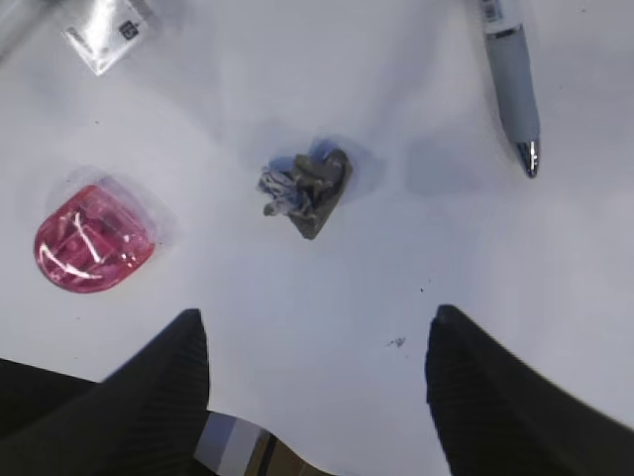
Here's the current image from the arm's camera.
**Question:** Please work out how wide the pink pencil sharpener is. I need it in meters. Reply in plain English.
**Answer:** That'd be about 0.042 meters.

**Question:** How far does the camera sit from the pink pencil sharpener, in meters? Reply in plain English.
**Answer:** 0.187 meters.

